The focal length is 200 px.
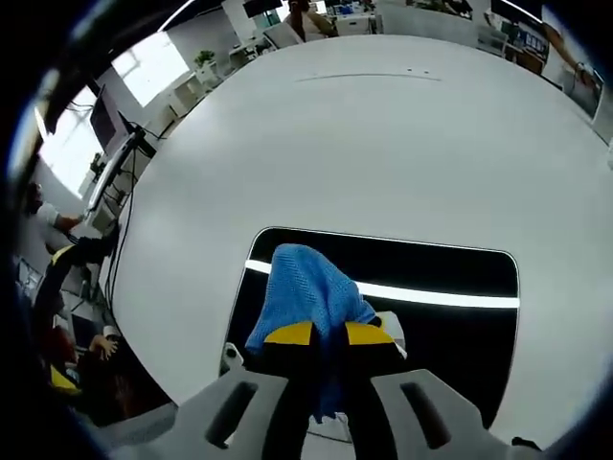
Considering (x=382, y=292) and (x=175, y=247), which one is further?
(x=175, y=247)

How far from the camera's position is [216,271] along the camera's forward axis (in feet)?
0.593

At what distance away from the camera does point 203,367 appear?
5.47 inches

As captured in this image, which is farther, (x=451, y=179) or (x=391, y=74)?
(x=391, y=74)

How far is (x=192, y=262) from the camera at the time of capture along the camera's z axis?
0.195m

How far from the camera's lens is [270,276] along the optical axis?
0.133 m

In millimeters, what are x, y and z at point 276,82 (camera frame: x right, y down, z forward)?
(-96, -355, 372)

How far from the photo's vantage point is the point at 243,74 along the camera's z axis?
1.762ft

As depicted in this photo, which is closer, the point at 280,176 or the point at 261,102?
the point at 280,176

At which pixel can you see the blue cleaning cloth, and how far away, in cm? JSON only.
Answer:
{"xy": [308, 292], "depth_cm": 11.4}

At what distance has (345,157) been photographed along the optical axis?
20.3 centimetres

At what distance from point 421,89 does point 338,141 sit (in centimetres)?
20.7

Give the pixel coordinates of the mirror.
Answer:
(449,278)

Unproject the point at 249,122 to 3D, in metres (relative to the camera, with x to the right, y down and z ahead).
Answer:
(-0.118, -0.193, 0.299)

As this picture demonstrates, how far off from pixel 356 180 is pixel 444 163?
0.099 m

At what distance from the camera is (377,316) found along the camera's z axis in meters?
0.118

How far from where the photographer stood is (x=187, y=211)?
237 mm

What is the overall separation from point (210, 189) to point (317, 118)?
0.178m

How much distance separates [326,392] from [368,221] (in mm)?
129
